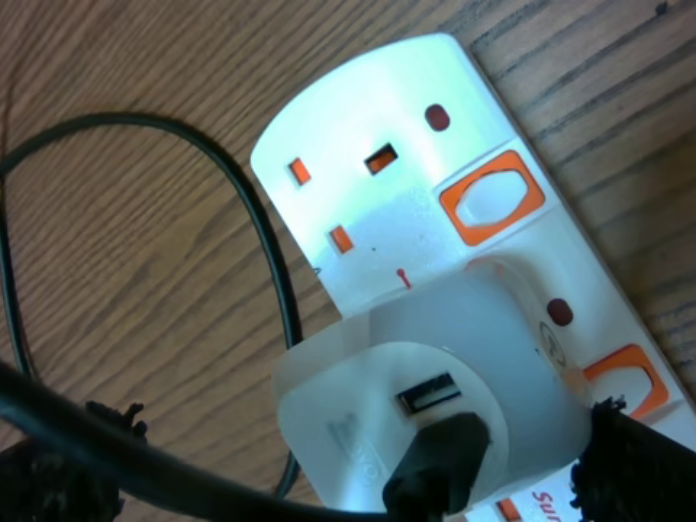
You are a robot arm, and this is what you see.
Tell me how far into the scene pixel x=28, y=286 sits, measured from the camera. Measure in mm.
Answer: 243
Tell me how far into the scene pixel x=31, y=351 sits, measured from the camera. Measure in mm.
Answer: 255
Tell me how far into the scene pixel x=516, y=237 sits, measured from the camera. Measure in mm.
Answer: 111
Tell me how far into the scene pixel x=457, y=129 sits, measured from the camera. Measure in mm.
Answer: 112
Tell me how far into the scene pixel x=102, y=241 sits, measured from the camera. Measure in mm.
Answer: 211
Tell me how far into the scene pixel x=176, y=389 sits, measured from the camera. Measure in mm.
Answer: 212
